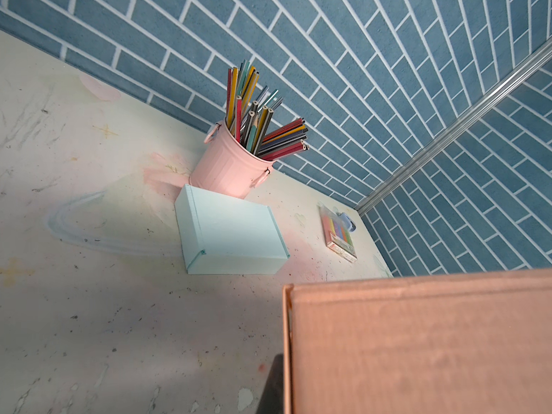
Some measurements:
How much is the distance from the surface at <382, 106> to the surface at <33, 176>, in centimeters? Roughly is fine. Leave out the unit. 71
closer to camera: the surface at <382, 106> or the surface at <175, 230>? surface at <175, 230>
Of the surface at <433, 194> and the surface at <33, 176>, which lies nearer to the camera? surface at <33, 176>
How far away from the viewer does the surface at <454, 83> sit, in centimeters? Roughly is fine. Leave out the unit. 67
